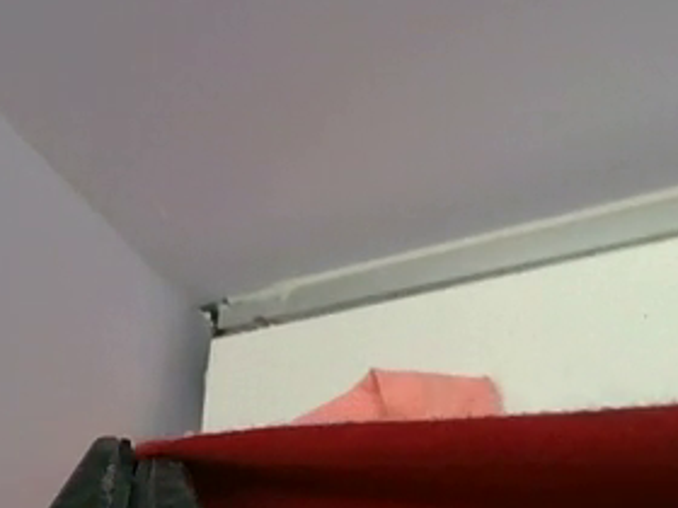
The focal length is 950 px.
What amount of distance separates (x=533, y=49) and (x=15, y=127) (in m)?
0.307

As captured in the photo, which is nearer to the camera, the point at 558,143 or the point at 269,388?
the point at 558,143

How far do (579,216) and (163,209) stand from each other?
271 millimetres

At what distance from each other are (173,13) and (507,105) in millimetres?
196

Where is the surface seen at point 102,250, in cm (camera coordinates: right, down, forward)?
(-16.5, -0.3, 65.2)

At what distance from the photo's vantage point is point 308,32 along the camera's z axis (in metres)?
0.527

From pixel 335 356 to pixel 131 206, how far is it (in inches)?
6.80

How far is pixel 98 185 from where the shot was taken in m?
0.626

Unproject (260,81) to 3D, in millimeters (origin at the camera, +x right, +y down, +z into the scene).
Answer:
(-46, -98, 553)

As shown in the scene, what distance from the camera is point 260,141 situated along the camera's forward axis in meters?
0.594

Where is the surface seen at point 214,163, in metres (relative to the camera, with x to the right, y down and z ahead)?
(-0.081, -0.058, 0.611)

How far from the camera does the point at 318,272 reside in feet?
2.307

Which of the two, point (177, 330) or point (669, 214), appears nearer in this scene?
point (669, 214)

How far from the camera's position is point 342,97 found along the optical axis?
0.565 metres

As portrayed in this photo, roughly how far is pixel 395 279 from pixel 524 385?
130 mm

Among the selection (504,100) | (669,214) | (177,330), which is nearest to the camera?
(504,100)

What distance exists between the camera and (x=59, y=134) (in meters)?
0.587

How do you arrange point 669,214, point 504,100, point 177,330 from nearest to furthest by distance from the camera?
point 504,100 < point 669,214 < point 177,330

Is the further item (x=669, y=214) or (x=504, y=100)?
(x=669, y=214)

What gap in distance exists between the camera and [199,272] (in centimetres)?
70.6

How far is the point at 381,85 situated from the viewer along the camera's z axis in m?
0.558

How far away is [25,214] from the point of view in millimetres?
581

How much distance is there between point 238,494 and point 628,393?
17.30 inches
